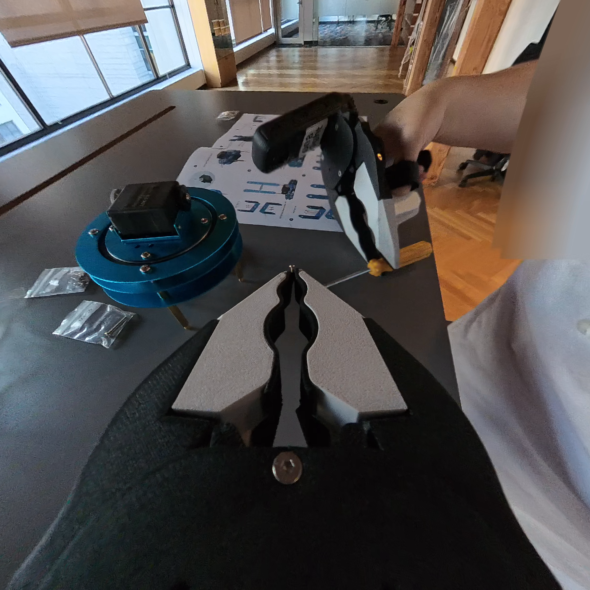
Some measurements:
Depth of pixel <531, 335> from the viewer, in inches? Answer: 7.6 in
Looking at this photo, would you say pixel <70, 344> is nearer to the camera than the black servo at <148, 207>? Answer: no
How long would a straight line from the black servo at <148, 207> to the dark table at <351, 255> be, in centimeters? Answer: 19.6 cm
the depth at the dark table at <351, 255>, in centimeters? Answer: 27.6 cm
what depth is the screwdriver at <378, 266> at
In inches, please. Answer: 9.5 in
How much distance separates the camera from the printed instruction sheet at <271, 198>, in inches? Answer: 13.7 in
